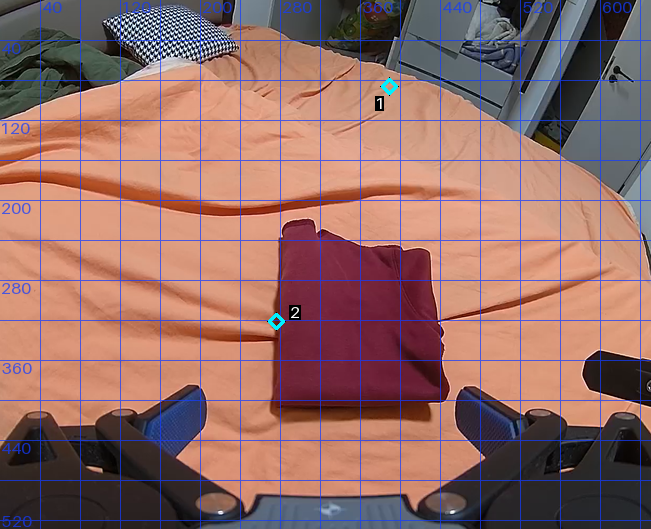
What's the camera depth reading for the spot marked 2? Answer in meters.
0.432
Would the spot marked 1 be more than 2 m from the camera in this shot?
no
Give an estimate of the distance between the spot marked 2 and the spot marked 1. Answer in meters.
1.277
